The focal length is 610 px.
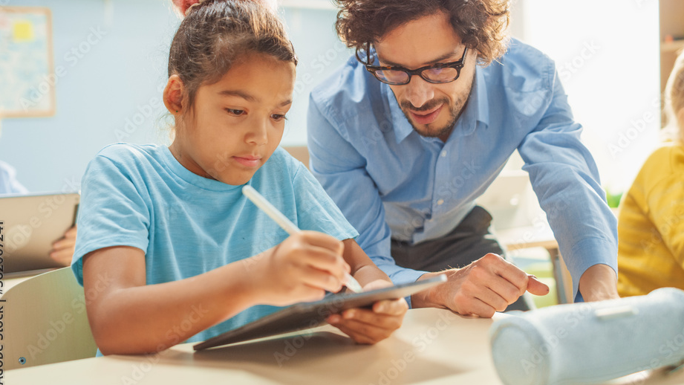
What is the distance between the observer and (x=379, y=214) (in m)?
1.42

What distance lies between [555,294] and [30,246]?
6.38 ft

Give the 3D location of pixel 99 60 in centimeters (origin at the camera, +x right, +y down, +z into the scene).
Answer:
(-138, -75, 348)

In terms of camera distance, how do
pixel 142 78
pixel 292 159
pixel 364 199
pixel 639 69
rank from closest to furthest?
pixel 292 159 < pixel 364 199 < pixel 639 69 < pixel 142 78

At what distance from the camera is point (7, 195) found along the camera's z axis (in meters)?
1.56

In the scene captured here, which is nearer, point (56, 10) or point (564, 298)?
point (564, 298)

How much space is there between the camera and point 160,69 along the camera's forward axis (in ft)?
3.87

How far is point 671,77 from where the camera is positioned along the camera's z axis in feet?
6.53

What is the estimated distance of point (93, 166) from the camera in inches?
34.9

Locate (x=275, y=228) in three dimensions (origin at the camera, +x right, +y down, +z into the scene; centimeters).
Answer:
(-12, 6, 107)

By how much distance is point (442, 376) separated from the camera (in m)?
0.61

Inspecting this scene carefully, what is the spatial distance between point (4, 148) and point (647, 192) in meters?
3.13

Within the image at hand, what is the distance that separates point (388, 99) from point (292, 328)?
0.84 metres

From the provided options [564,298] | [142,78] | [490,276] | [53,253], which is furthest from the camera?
[142,78]

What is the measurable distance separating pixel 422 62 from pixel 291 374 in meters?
0.75

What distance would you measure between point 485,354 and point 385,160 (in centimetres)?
80

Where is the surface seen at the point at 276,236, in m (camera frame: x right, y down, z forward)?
(-0.11, 0.08, 1.06)

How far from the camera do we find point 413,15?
3.97 feet

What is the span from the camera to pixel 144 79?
11.8ft

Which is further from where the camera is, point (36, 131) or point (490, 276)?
point (36, 131)

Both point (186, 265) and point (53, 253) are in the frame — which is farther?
point (53, 253)

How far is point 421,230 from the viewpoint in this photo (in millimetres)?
1606

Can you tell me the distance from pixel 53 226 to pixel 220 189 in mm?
859
